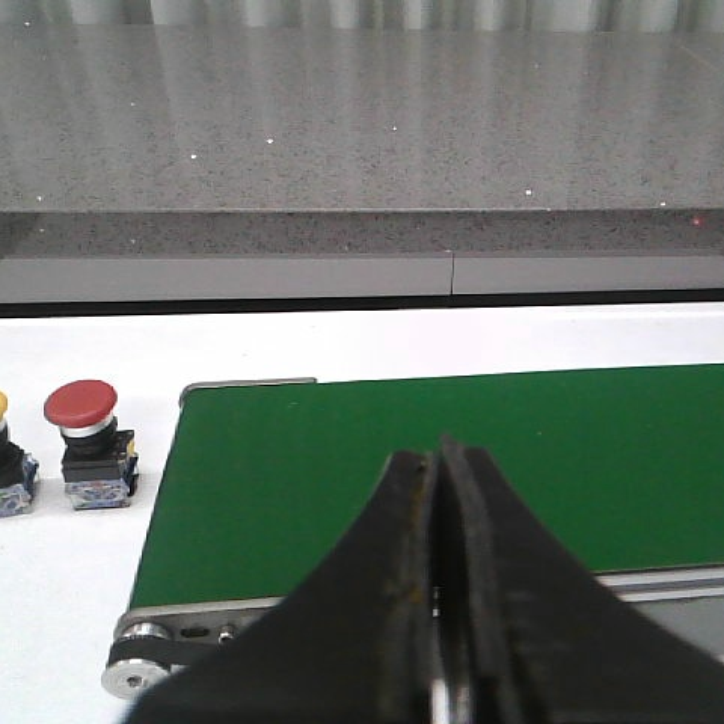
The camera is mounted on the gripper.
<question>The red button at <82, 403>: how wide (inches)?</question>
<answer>1.4 in</answer>
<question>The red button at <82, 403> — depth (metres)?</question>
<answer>0.422 m</answer>
